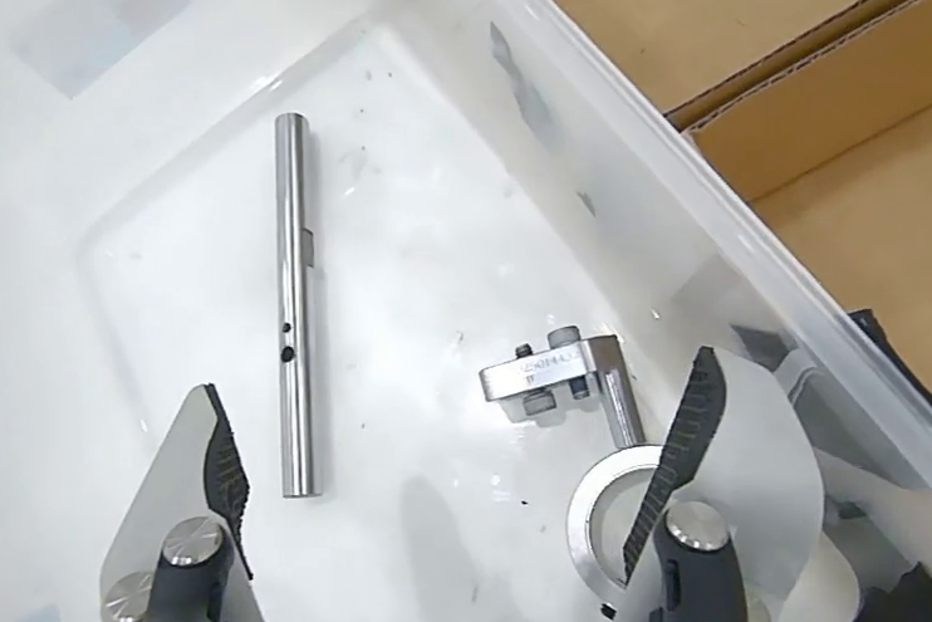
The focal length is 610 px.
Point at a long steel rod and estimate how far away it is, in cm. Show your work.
Location: (298, 304)
Edge pixels: (291, 113), (300, 498)
Span in pixels = √((300 - 291)² + (498 - 113)²) = 385 px
True span ≈ 15.2 cm
Distance = focal length × true span / span in pixels = 610 × 15.2 / 385 = 24.1 cm
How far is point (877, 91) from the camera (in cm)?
15.9
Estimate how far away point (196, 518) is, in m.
0.091
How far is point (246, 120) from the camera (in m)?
0.260
